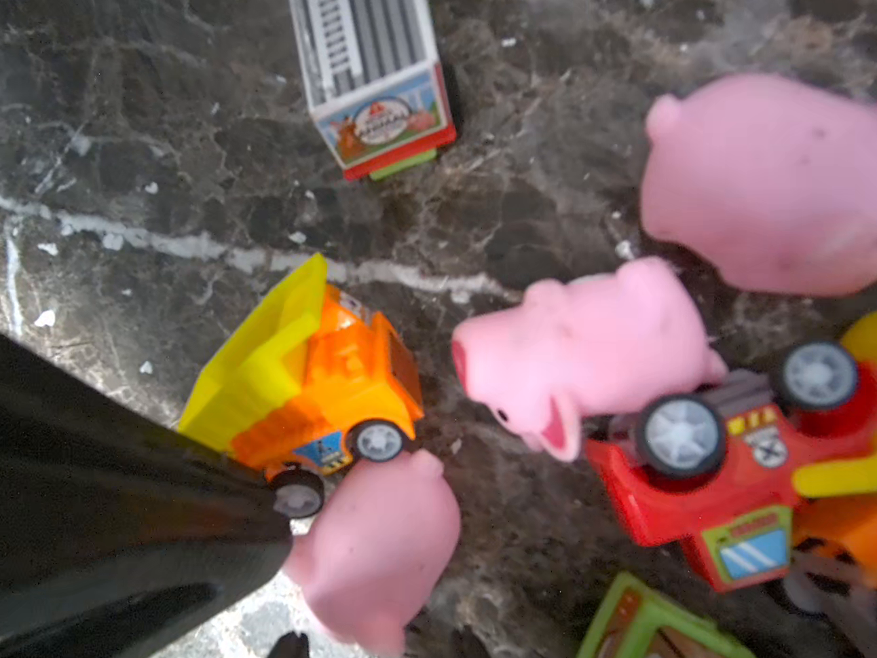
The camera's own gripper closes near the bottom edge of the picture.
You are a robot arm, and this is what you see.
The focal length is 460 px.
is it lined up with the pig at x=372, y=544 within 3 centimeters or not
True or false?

true

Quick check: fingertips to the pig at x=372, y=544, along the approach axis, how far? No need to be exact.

1 centimeter

